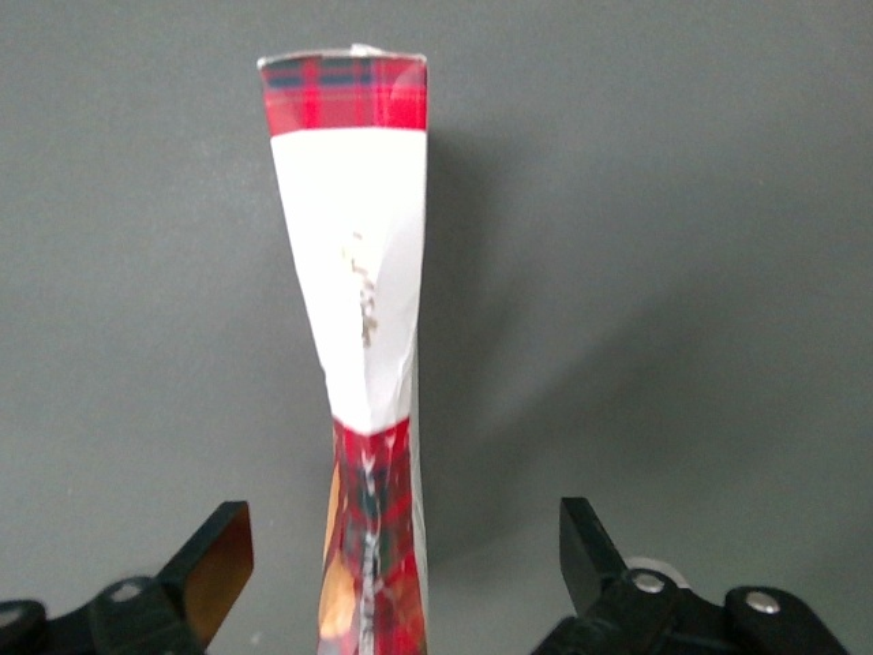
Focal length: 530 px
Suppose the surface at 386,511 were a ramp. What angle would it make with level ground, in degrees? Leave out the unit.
45
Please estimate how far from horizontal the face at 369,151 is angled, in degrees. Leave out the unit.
10
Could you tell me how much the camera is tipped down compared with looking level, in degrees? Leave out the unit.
79
